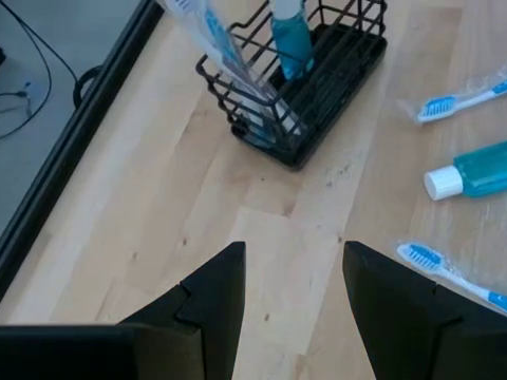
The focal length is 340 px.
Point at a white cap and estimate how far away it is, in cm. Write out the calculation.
Location: (443, 181)
Endpoints: (439, 169), (447, 197)
Span in the image = sqrt((447 - 439)**2 + (197 - 169)**2) = 29 px
Real span ~ 2.1 cm
Distance = focal length * real span / span in the image = 340 * 2.1 / 29 = 24.6 cm
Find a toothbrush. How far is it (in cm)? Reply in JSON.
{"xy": [426, 260], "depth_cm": 24.0}
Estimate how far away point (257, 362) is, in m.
0.258
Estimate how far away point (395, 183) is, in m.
0.282
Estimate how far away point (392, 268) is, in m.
0.084
